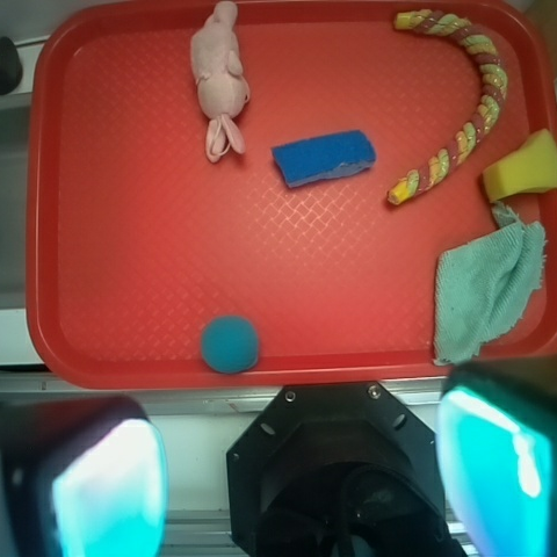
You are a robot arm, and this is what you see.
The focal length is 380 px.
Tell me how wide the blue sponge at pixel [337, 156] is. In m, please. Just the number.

0.03

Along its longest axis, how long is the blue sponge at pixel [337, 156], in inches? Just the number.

3

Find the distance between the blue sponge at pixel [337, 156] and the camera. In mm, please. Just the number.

293

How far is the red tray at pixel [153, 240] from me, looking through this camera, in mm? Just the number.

296

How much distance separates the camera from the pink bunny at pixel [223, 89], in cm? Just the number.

28

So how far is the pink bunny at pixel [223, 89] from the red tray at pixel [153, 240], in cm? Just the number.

13

